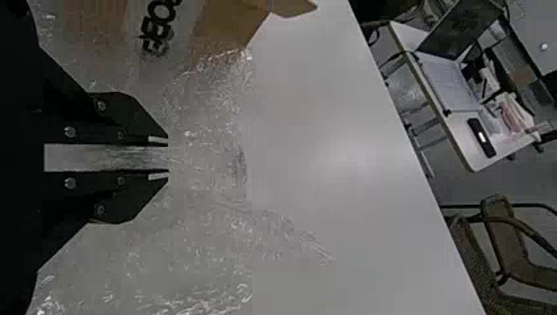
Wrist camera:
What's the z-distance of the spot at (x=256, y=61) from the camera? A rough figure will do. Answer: ~38 cm
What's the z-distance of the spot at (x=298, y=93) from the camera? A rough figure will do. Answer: ~40 cm
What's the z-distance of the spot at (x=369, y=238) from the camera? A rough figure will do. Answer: ~37 cm
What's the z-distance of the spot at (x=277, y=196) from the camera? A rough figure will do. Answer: ~32 cm
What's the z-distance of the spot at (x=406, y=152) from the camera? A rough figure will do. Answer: ~49 cm
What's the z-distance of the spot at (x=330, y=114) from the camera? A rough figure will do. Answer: ~42 cm
